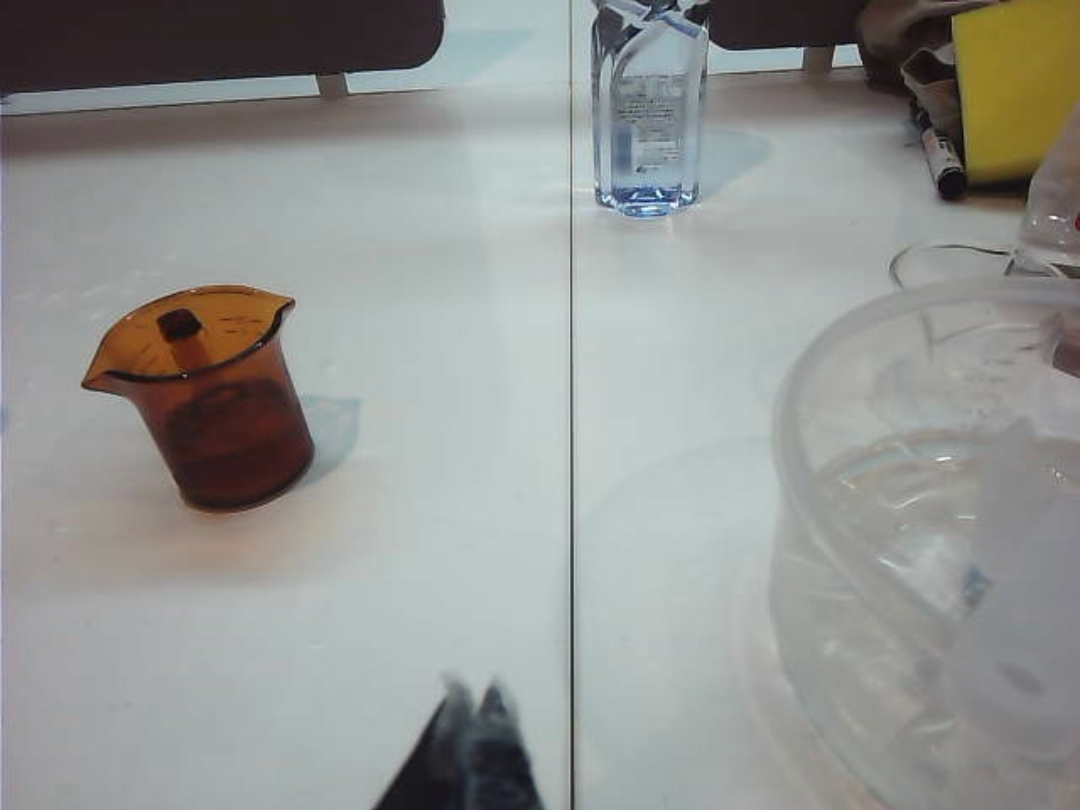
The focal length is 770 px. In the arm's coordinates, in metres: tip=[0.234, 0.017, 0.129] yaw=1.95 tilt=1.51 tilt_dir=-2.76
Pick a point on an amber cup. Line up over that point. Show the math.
Amber cup: at (211, 397)
Going straight down, the gripper lands: below the picture
Error right in the picture ~ -0.108 m
Error up in the picture ~ 0.147 m
Picture right, in the arm's axes = (cos(yaw), sin(yaw)) = (cos(1.95), sin(1.95)) = (-0.370, 0.929)
Picture up, in the arm's axes = (-sin(yaw), cos(yaw)) = (-0.929, -0.370)
Move = error right * picture right + error up * picture up = -0.108 * (-0.370, 0.929) + 0.147 * (-0.929, -0.370) = (-0.097, -0.155) m
New position = tip + move = (0.234, 0.017) + (-0.097, -0.155) = (0.137, -0.138) m
Distance to move = sqrt((-0.097)**2 + (-0.155)**2) = 0.183 m
Lined up before the move (within 0.02 m)? 0.183 >= 0.02, so no
